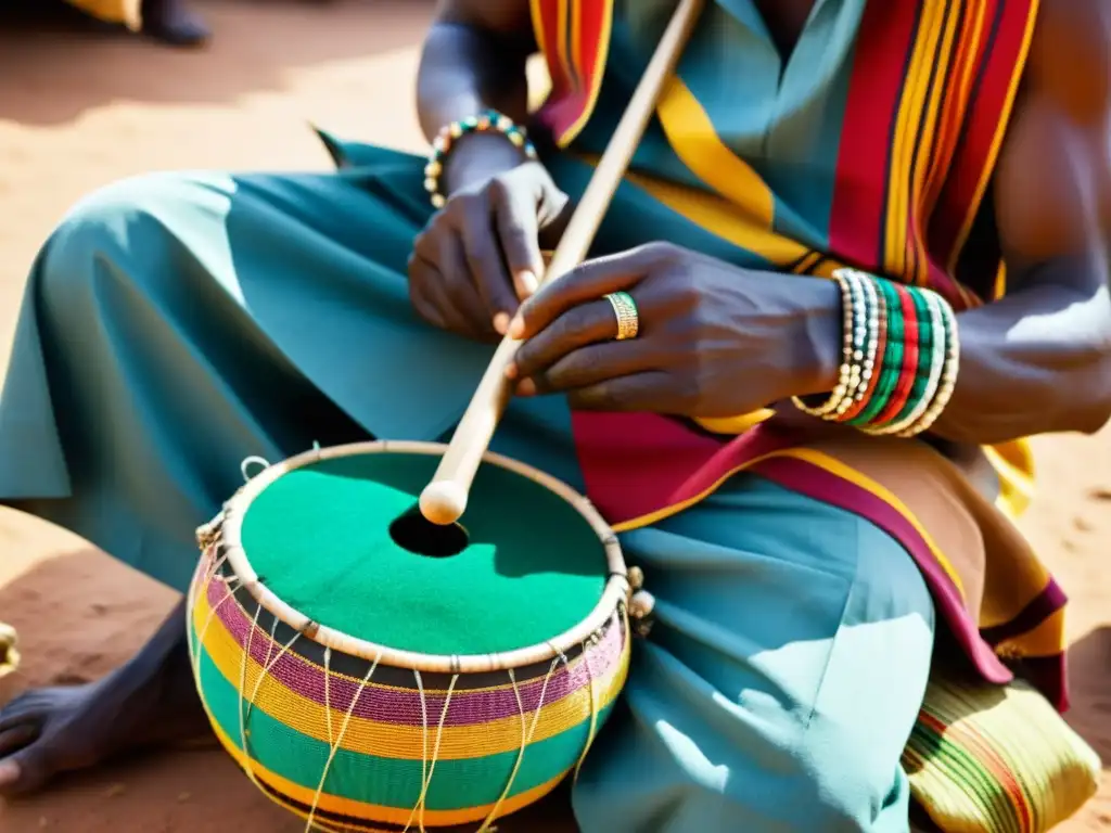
### Can you estimate how wide the beaded bracelet near column 890, row 358 actually is?
a: 7.4 centimeters
b: 10.5 centimeters
a

### Compute the real length of the green drum head near column 437, row 586.
a: 32.6 centimeters
b: 17.1 centimeters
c: 62.2 centimeters
b

### Quick question, how long is the wooden drum hoop near column 412, row 657?
a: 19.8 centimeters
b: 42.3 centimeters
a

### Depth estimate for the wooden drum hoop near column 412, row 657, please.
a: 46.2 centimeters
b: 77.3 centimeters
c: 27.7 centimeters
d: 129.3 centimeters
b

